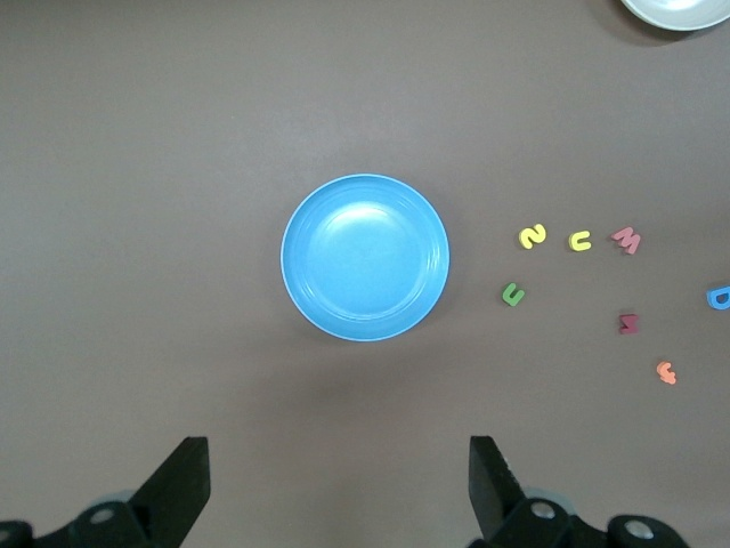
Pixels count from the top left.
> How far apart are the spot at pixel (127, 435) and the spot at pixel (564, 381) in real space, point to point? A rough figure will do. Tell me briefly.
Approximately 0.57m.
> Please determine how far apart the spot at pixel (434, 454) and the spot at pixel (211, 275) are. A rough figure will do. Answer in a sentence.
That's roughly 0.37m.
> Let me know the depth of the spot at pixel (483, 135). A rough figure will do. Tell me briefly.
Around 0.53m.
> How far from the spot at pixel (237, 422) is the spot at pixel (524, 330)? A rough figure will do. Tell me briefly.
Best guess: 0.39m.
> How far does the spot at pixel (564, 381) lie from the point of view of this shot? A rough figure will do. Answer in a sentence.
I'd say 0.58m.
> Work out how far the spot at pixel (524, 330) is from the camera's viewpoint. A rough figure will do. Answer in a sentence.
The spot at pixel (524, 330) sits about 0.57m away.
